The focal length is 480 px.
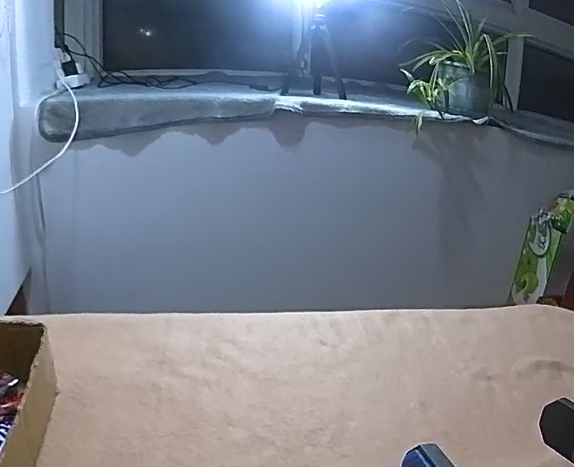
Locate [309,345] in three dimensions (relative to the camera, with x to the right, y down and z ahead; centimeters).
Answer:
(2.4, 11.1, 47.5)

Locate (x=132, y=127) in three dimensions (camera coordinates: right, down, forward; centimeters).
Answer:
(-26.5, -19.4, 81.4)

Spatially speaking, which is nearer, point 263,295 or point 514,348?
point 514,348

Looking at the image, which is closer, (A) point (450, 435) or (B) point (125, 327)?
(A) point (450, 435)

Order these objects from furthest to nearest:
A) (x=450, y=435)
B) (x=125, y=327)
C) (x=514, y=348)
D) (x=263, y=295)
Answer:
(x=263, y=295), (x=514, y=348), (x=125, y=327), (x=450, y=435)

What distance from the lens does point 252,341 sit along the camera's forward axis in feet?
1.552

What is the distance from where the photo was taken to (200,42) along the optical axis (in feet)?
4.983

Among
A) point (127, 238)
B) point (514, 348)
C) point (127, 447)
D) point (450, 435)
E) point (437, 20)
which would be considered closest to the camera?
point (127, 447)

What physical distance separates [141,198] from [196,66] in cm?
84.5

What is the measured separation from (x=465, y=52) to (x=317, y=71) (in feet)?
1.047

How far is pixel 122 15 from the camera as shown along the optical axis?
1.424 metres

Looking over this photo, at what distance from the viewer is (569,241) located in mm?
994

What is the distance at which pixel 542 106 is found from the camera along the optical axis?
1835 mm

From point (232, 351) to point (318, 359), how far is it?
0.084 metres

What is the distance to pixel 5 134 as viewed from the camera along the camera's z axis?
0.710m

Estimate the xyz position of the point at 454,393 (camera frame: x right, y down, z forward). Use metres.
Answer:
(0.165, 0.145, 0.425)

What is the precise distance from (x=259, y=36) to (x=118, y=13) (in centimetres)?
47.0

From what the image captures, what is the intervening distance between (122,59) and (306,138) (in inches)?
35.82

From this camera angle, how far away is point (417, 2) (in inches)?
62.49

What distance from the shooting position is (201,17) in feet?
4.879

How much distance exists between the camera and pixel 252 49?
1.562 m

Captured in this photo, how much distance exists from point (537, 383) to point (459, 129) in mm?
633

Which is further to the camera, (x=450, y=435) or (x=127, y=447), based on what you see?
(x=450, y=435)
